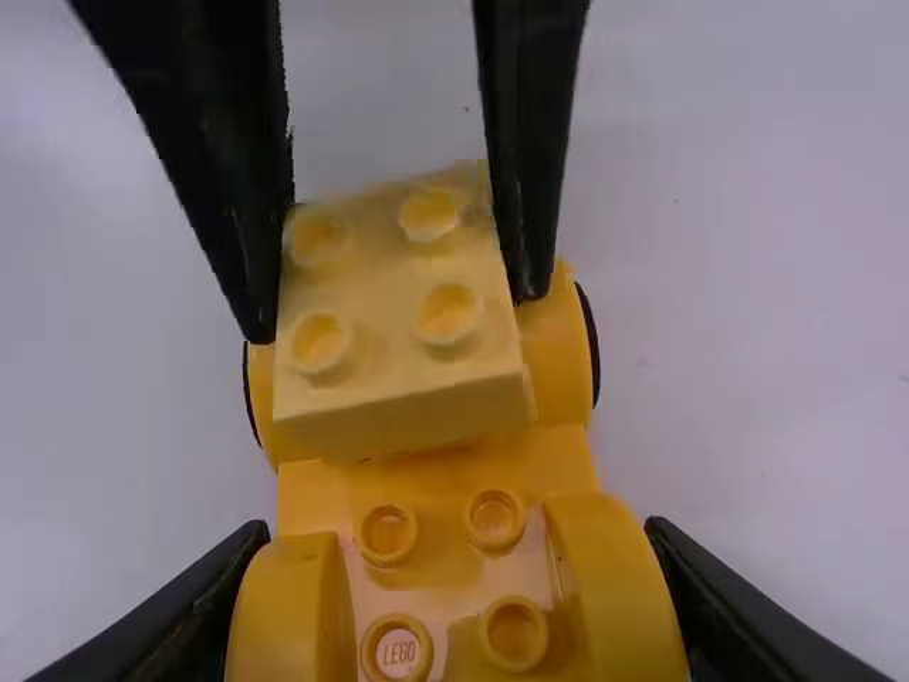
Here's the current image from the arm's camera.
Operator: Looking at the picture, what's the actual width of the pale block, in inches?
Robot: around 1.2 in
